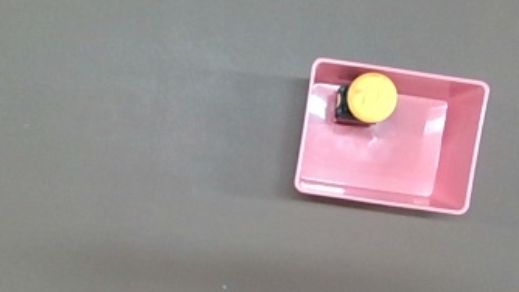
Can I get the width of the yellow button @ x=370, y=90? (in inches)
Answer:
1.6 inches
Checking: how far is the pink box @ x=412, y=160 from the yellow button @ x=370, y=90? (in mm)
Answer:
110 millimeters
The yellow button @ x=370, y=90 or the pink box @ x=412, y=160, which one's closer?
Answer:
the yellow button
